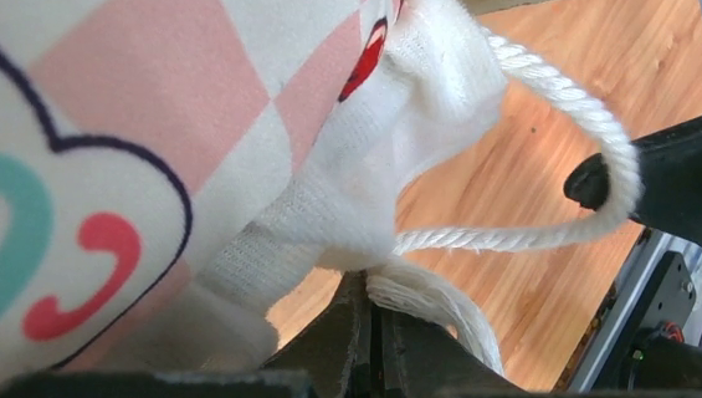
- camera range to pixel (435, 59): 8.9 cm
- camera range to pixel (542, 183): 32.3 cm
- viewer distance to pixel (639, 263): 41.3 cm
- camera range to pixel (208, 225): 5.3 cm
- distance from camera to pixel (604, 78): 35.2 cm
